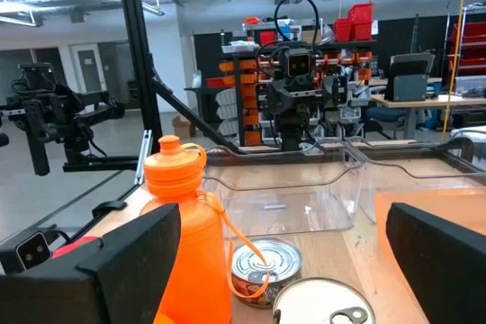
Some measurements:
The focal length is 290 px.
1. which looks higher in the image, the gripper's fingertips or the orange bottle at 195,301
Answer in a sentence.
The gripper's fingertips are higher in the image.
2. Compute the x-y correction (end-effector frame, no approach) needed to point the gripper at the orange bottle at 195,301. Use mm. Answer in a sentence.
To aim the arm at the orange bottle at 195,301, jog it 60 mm left and 141 mm down.
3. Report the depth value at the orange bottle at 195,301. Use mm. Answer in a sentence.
Along the camera's viewing axis, the orange bottle at 195,301 is 247 mm out.
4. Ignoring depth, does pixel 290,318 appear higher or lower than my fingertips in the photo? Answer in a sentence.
Pixel 290,318 is lower in the photo.
